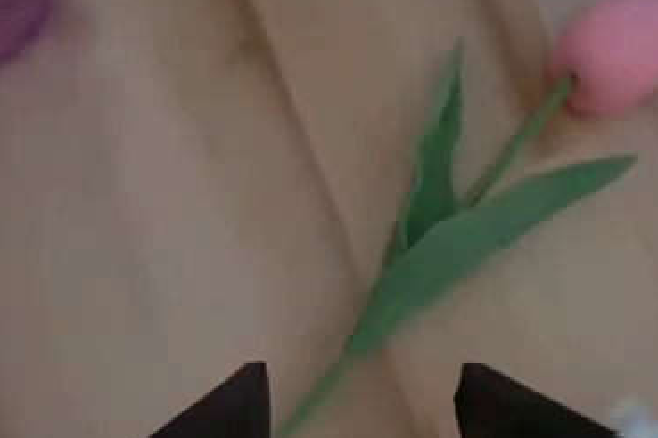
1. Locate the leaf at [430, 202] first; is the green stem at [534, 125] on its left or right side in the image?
Right.
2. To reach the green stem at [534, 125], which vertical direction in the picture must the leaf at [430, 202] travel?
Up.
